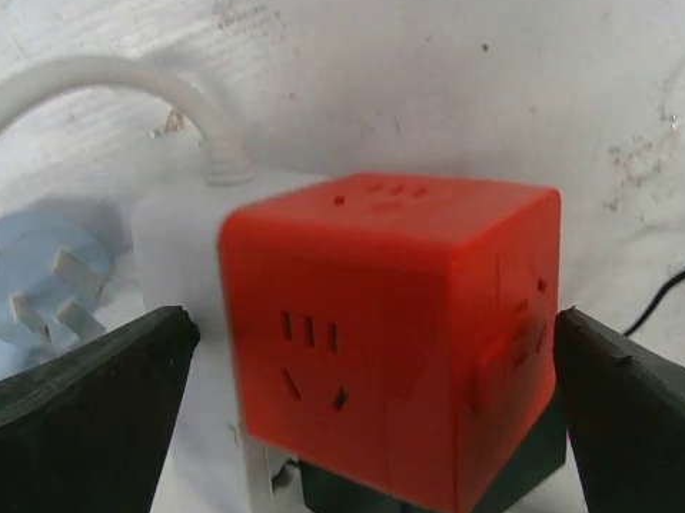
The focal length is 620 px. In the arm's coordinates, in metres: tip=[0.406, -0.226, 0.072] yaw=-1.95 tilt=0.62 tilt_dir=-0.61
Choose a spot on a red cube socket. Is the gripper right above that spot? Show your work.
Red cube socket: at (392, 269)
Spot straight below the gripper: (370, 319)
Gap right in the image ≈ 0.001 m
Gap up in the image ≈ 0.022 m
Image right, in the arm's axes = (cos(yaw), sin(yaw)) = (cos(-1.95), sin(-1.95)) = (-0.370, -0.929)
Image up, in the arm's axes = (-sin(yaw), cos(yaw)) = (0.929, -0.370)
Move = gap right × image right + gap up × image up = 0.001 × (-0.370, -0.929) + 0.022 × (0.929, -0.370) = (0.020, -0.009) m
Target = tip + move = (0.406, -0.226) + (0.020, -0.009) = (0.426, -0.235) m
Length of the move = √(0.020² + (-0.009)²) = 0.022 m
Lined up (within 0.02 m)? 0.022 ≥ 0.02, so no
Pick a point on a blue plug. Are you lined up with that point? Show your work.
Blue plug: at (35, 266)
Spot straight below the gripper: (370, 319)
Gap right in the image ≈ -0.087 m
Gap up in the image ≈ 0.007 m
Image right, in the arm's axes = (cos(yaw), sin(yaw)) = (cos(-1.95), sin(-1.95)) = (-0.370, -0.929)
Image up, in the arm's axes = (-sin(yaw), cos(yaw)) = (0.929, -0.370)
Move = gap right × image right + gap up × image up = -0.087 × (-0.370, -0.929) + 0.007 × (0.929, -0.370) = (0.039, 0.078) m
Target = tip + move = (0.406, -0.226) + (0.039, 0.078) = (0.445, -0.148) m
Length of the move = √(0.039² + 0.078²) = 0.087 m
Lined up (within 0.02 m)? 0.087 ≥ 0.02, so no
